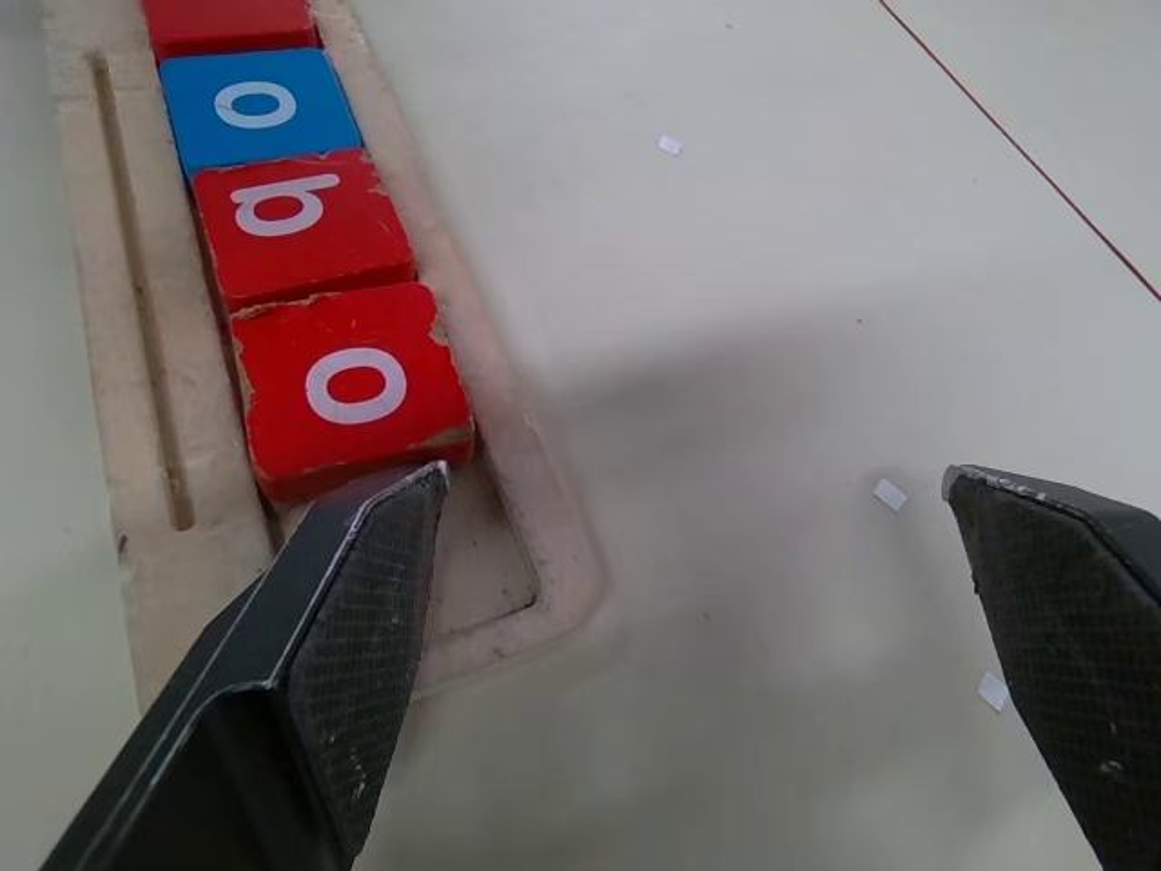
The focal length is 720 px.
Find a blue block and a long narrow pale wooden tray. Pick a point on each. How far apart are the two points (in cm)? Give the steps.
Blue block: pixel (251, 107), depth ~ 13.1 cm
Long narrow pale wooden tray: pixel (517, 563), depth ~ 10.6 cm
Gap across the image ~ 9.5 cm
Depth gap = 13.1 - 10.6 = 2.5 cm
Distance = sqrt(gap across the image**2 + depth gap**2) = sqrt(9.5**2 + 2.5**2) = 9.8 cm
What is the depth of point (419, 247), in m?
0.129
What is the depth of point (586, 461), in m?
0.118
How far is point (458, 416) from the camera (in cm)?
10.5
